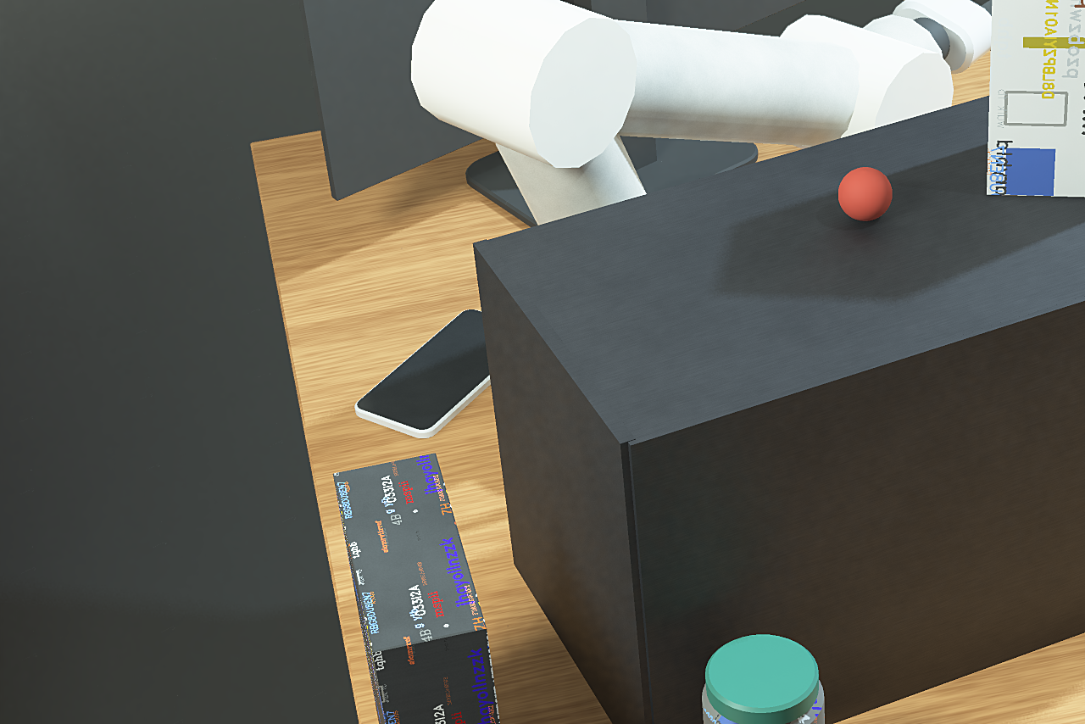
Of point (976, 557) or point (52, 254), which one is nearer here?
point (976, 557)

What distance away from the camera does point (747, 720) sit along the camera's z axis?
1235mm

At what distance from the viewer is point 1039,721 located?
137.2cm

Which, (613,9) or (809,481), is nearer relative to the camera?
(809,481)

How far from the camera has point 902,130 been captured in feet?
4.770

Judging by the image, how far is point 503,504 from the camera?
1.593 m

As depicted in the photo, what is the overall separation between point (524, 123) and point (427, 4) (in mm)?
397

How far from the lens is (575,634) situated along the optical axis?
1.430 meters

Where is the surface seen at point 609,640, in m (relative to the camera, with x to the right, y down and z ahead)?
(0.041, 0.169, 1.350)

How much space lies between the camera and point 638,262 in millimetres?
1353

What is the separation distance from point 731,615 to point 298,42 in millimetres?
2821

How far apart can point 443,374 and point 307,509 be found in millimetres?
1200

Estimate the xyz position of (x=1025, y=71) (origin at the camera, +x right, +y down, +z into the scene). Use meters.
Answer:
(0.287, -0.172, 1.325)

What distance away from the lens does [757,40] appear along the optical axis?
158.2 cm

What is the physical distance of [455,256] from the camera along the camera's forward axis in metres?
1.870

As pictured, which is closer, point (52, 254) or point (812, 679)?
point (812, 679)

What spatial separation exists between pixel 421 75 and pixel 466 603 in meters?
0.413
